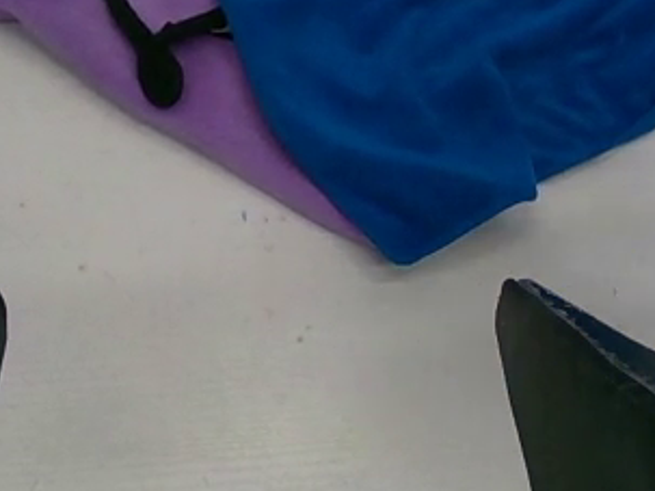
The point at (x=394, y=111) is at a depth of 420 millimeters.
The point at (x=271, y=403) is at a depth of 371 millimeters.
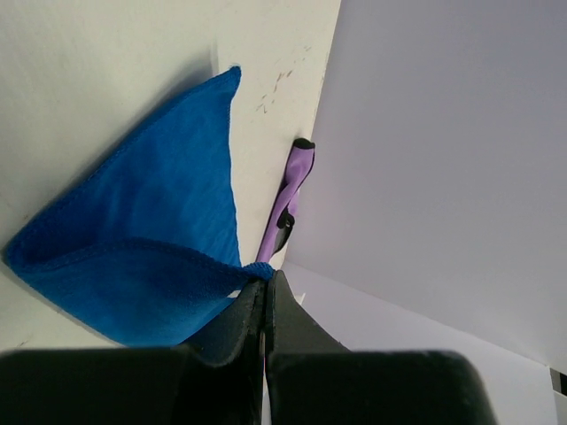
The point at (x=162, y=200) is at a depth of 229 millimeters.
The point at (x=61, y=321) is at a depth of 180 millimeters.
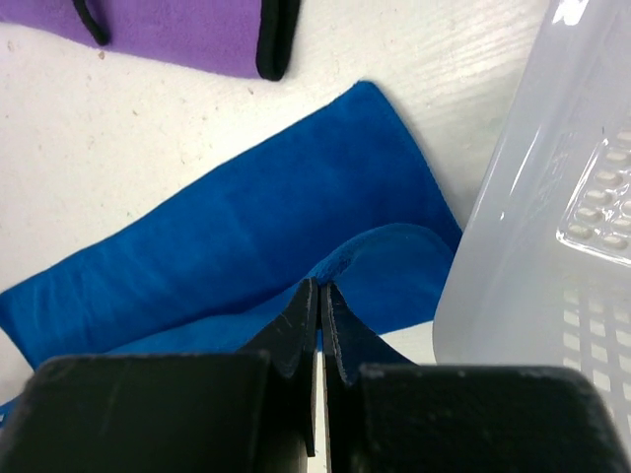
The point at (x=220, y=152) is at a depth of 272 millimeters.
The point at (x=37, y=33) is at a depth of 305 millimeters.
